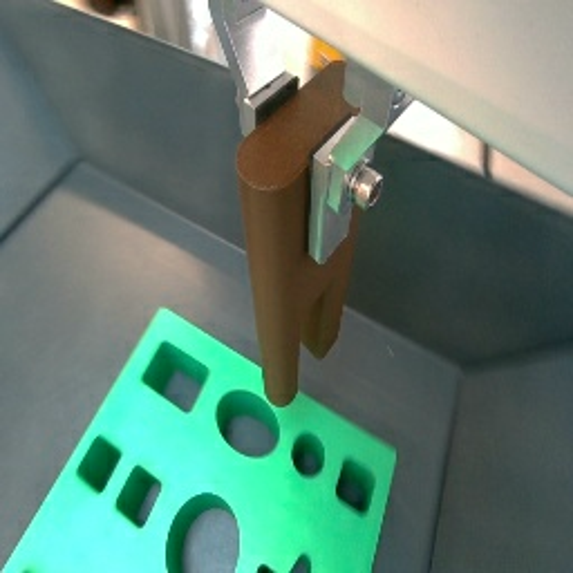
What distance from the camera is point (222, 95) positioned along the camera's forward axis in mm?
338

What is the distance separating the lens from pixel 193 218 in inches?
17.45

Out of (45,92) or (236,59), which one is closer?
(236,59)

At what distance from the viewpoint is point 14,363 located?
1.180 ft

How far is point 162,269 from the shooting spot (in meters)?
0.414

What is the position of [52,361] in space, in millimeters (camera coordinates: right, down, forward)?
(-237, 59, 361)

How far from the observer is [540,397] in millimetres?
290

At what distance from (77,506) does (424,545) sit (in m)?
0.280

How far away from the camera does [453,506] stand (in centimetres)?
29.6

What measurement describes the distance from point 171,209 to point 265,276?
0.351 metres

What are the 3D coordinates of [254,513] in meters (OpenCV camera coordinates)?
(-0.019, 0.127, 0.259)

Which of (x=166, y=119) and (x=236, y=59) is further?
(x=166, y=119)

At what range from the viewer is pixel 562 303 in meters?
0.286

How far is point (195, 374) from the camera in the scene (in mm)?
338

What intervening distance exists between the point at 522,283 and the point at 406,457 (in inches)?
6.08

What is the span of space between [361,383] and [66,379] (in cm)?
30.2

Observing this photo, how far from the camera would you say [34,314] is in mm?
385

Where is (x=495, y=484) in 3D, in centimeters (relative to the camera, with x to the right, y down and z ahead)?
(17.5, 12.1, 28.1)

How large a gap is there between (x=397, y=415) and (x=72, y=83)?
0.470 m

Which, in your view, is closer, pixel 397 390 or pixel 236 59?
pixel 236 59

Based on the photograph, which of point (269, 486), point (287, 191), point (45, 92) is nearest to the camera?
point (287, 191)

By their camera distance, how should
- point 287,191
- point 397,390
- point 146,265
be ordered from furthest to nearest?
point 146,265, point 397,390, point 287,191

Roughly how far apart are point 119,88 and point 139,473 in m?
0.308
